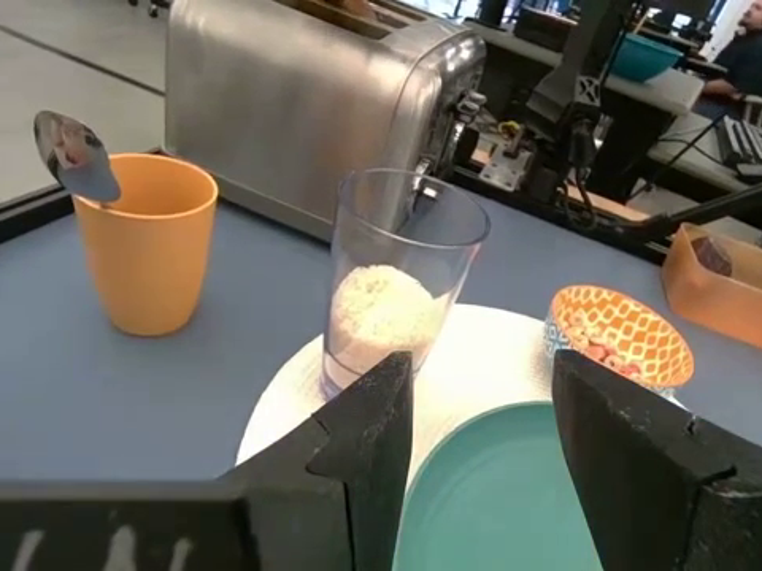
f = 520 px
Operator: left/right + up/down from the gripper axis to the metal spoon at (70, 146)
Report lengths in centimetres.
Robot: 18.3 cm left, then 3.7 cm up
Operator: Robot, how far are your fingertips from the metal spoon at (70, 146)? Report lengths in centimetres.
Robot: 24.2 cm
